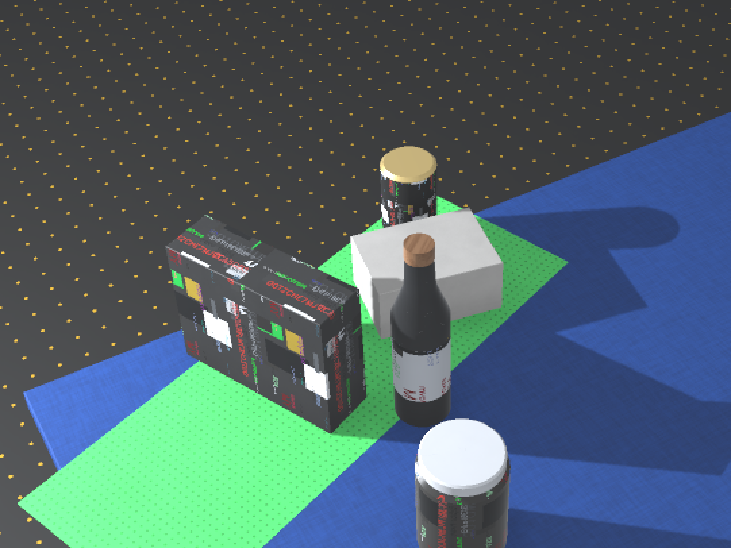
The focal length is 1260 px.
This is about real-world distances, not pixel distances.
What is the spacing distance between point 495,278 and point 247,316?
29.6 centimetres

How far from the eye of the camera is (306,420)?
133.9 cm

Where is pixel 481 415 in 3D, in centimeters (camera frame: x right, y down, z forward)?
(12.3, 14.9, 133.4)

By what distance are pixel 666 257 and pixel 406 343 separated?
41.9 centimetres

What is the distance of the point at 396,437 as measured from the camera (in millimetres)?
1317

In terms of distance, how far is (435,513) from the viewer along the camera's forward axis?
1137 mm

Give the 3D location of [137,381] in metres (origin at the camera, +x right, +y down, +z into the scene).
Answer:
(-0.249, 0.117, 1.393)

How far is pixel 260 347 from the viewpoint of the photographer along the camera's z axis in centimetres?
130.9

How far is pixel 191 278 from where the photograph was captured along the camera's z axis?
131.4 centimetres

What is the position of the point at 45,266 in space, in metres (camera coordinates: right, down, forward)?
(-0.663, -0.015, 2.647)

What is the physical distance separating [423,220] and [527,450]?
12.18 inches

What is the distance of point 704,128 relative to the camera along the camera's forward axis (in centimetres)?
168.3

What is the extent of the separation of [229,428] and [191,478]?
2.85 inches

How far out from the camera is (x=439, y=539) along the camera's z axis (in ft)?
3.81

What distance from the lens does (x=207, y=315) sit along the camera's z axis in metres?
1.34

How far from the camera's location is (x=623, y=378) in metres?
1.36
